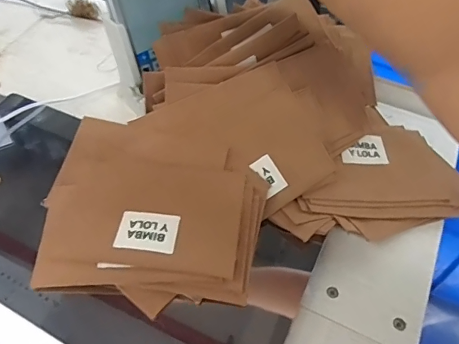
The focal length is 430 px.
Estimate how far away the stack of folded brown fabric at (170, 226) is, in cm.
43.6
